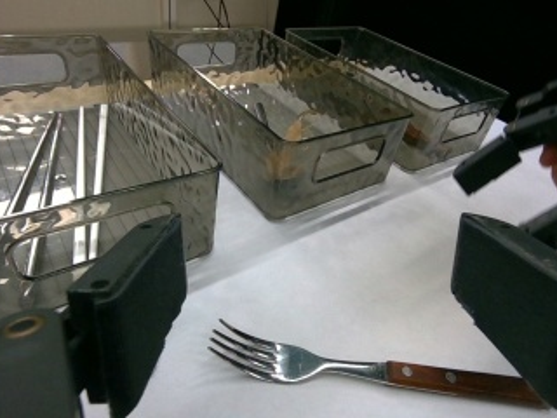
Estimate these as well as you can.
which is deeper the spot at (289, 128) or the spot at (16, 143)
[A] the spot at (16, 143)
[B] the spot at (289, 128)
B
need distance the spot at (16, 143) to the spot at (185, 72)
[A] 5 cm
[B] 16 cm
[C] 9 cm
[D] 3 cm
B
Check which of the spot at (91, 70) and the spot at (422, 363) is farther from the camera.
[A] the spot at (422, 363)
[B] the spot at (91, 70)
B
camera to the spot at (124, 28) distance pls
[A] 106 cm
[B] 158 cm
B
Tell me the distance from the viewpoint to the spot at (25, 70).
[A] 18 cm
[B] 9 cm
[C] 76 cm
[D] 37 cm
D
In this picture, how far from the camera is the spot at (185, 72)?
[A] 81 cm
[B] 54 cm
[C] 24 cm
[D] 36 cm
D
